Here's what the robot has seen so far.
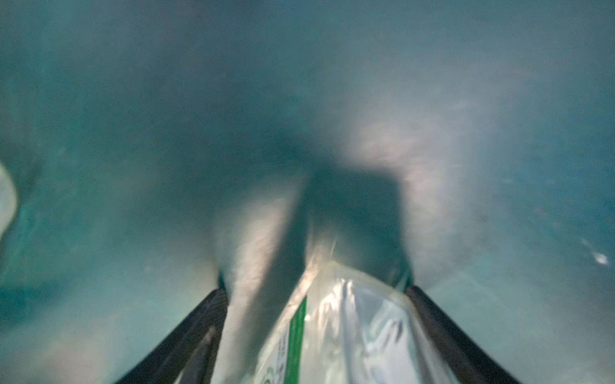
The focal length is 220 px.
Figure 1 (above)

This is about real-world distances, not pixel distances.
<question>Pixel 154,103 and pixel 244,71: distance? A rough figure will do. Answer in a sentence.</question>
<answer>The actual distance between pixel 154,103 and pixel 244,71 is close to 3 centimetres.</answer>
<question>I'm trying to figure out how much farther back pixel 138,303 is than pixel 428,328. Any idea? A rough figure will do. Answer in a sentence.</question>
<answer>With pixel 428,328 set to zero depth, pixel 138,303 sits at 2 centimetres.</answer>
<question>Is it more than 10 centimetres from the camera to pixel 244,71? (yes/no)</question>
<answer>No</answer>
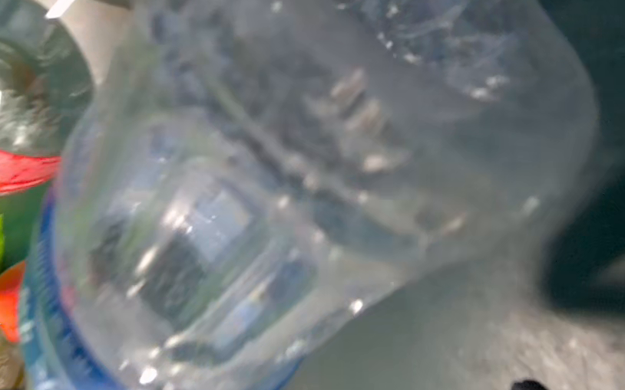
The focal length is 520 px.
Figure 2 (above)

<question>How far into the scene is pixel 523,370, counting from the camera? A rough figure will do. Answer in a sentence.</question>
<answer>The camera sees pixel 523,370 at a depth of 12 centimetres.</answer>
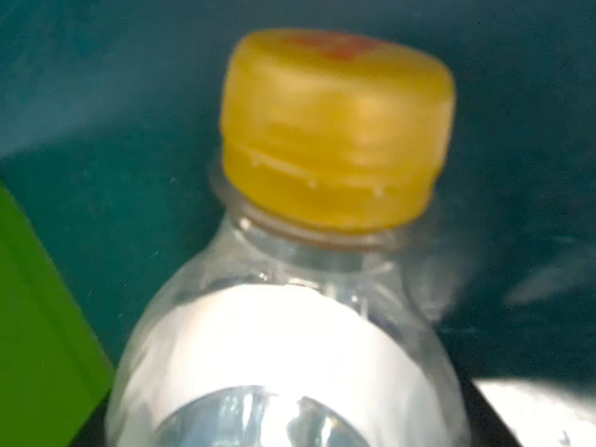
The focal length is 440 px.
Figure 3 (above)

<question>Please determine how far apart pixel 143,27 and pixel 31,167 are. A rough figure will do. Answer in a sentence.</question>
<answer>A straight line from pixel 143,27 to pixel 31,167 would be 8 centimetres long.</answer>
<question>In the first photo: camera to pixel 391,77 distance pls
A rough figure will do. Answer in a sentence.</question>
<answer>Looking through the camera, pixel 391,77 is about 7 centimetres away.</answer>
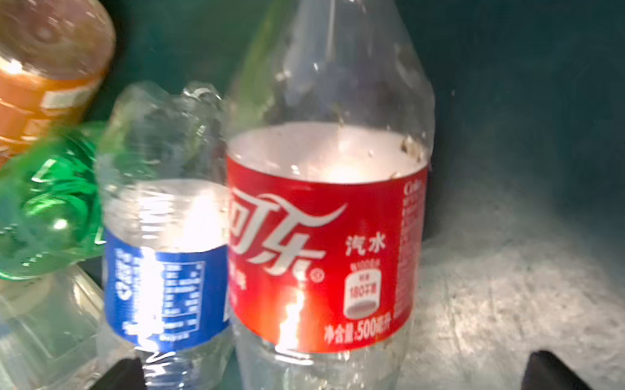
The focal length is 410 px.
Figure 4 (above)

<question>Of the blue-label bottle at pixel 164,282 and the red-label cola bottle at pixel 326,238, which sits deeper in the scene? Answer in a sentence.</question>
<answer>Out of the blue-label bottle at pixel 164,282 and the red-label cola bottle at pixel 326,238, the one further from the camera is the blue-label bottle.</answer>
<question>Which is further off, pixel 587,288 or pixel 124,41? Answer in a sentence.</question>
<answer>Of pixel 587,288 and pixel 124,41, the camera is farther from pixel 124,41.</answer>
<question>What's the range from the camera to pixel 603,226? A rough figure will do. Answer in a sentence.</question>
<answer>The distance between the lens and pixel 603,226 is 12 centimetres.</answer>
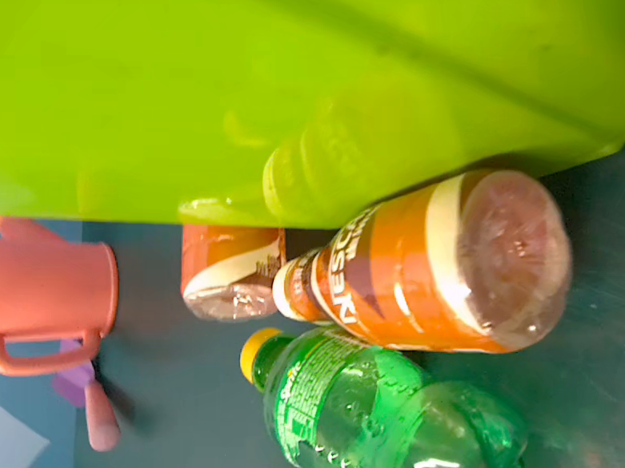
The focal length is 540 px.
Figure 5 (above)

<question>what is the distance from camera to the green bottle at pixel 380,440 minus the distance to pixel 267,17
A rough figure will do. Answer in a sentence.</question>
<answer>Depth-wise, the green bottle at pixel 380,440 exceeds pixel 267,17 by 10 centimetres.</answer>
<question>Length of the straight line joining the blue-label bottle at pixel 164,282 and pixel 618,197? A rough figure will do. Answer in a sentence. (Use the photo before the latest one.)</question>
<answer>Taking depth into account, the blue-label bottle at pixel 164,282 and pixel 618,197 are 15 centimetres apart.</answer>
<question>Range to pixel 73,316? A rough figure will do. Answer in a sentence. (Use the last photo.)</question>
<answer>From where the picture was taken, pixel 73,316 is about 58 centimetres away.</answer>
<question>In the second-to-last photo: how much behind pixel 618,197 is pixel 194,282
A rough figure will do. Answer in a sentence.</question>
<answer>The depth of pixel 194,282 minus the depth of pixel 618,197 comes out to 4 centimetres.</answer>
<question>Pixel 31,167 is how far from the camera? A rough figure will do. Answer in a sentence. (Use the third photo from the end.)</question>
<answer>Looking through the camera, pixel 31,167 is about 16 centimetres away.</answer>
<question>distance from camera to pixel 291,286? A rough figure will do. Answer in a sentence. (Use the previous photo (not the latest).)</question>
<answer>The camera is separated from pixel 291,286 by 11 centimetres.</answer>
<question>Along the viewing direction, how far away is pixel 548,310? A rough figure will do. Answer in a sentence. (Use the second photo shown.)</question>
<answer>The camera's distance to pixel 548,310 comes out to 11 centimetres.</answer>
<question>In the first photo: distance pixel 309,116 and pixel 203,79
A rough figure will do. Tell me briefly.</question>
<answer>Straight-line distance, pixel 309,116 to pixel 203,79: 3 centimetres.</answer>
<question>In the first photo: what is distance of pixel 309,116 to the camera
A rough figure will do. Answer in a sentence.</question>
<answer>The estimated depth of pixel 309,116 from the camera is 7 centimetres.</answer>
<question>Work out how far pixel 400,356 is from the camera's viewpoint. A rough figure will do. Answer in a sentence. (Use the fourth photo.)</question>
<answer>The estimated depth of pixel 400,356 from the camera is 14 centimetres.</answer>
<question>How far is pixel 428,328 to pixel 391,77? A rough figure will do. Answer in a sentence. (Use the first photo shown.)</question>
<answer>Measured point to point, pixel 428,328 and pixel 391,77 are 8 centimetres apart.</answer>
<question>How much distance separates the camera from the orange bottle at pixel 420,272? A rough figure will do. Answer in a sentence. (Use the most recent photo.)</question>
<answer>The camera sees the orange bottle at pixel 420,272 at a depth of 17 centimetres.</answer>
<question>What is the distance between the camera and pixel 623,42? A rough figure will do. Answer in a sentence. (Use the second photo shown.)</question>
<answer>The estimated depth of pixel 623,42 from the camera is 8 centimetres.</answer>
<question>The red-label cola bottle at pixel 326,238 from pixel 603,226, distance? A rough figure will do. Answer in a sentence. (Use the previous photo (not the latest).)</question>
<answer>The real-world distance between the red-label cola bottle at pixel 326,238 and pixel 603,226 is approximately 8 centimetres.</answer>
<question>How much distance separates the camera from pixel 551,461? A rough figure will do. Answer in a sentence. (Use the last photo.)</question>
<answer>From where the picture was taken, pixel 551,461 is about 19 centimetres away.</answer>
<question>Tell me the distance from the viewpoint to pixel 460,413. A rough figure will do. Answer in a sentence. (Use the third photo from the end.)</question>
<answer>From the lens, pixel 460,413 is about 8 centimetres away.</answer>
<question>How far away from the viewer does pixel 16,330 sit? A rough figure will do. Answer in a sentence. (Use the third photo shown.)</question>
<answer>From the lens, pixel 16,330 is about 15 centimetres away.</answer>
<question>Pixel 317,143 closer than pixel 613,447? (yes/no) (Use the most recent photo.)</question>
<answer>Yes</answer>
